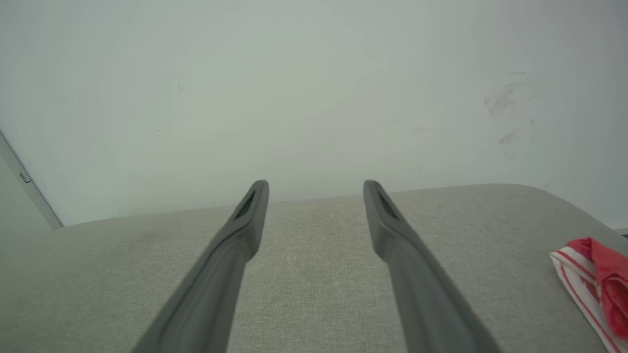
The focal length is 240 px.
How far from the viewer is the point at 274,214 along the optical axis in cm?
43.7

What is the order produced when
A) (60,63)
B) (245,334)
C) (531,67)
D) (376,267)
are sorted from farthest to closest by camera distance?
(60,63)
(531,67)
(376,267)
(245,334)

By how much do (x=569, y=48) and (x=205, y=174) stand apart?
0.892 metres

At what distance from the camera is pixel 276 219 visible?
41.6 cm

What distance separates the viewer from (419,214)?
0.368 meters

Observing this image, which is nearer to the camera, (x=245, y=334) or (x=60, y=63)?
(x=245, y=334)

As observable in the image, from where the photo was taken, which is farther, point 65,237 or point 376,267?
point 65,237

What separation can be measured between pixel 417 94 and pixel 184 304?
58.0cm

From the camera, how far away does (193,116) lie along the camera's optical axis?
60.6 centimetres

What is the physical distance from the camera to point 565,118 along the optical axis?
0.514m

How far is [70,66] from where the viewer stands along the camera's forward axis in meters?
0.591

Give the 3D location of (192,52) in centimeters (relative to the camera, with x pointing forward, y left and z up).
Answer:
(54.5, 27.6, 28.2)

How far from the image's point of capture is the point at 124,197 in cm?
74.8

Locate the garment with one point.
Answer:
[602,267]

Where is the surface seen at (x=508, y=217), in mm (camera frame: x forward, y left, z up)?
(330, -275, -60)

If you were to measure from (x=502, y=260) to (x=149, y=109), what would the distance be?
30.32 inches

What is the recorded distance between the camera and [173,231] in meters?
0.440

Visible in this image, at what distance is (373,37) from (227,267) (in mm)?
550
